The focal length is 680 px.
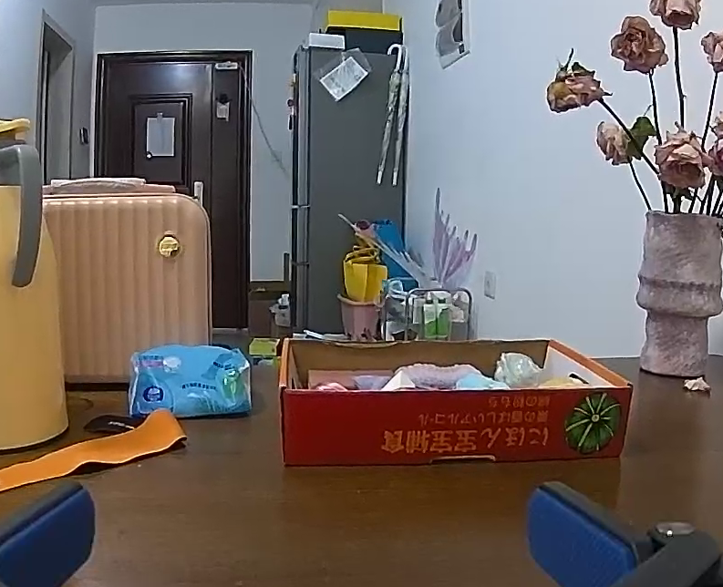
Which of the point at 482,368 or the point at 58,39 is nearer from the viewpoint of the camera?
the point at 482,368

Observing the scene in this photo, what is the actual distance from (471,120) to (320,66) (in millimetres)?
1149

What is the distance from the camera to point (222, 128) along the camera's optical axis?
486.8 cm

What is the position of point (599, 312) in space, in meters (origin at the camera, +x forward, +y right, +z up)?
(1.585, 0.578, -0.041)

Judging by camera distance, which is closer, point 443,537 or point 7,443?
point 443,537

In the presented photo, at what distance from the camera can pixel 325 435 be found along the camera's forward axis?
0.574m

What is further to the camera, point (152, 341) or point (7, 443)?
point (152, 341)

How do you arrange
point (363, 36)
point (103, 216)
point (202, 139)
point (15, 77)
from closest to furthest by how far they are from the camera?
point (103, 216)
point (15, 77)
point (363, 36)
point (202, 139)

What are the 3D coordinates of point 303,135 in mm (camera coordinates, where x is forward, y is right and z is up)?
(3310, -283, 784)

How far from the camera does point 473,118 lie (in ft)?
8.015

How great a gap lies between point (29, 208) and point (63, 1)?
394.0 centimetres

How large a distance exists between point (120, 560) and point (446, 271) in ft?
7.968

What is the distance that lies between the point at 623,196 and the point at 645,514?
1.117m

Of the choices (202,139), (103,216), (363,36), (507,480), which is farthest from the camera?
(202,139)

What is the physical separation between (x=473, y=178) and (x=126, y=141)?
3215 mm

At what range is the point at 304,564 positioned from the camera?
40.9 centimetres

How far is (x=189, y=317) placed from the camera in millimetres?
792

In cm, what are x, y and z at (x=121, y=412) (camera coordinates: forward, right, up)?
(69.6, -25.8, -12.8)

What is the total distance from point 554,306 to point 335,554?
1513 millimetres

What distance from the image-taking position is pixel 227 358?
0.733 metres

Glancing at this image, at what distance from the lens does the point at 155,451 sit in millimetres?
587

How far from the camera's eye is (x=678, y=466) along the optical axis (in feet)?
1.894

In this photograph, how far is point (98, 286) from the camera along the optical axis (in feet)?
2.504
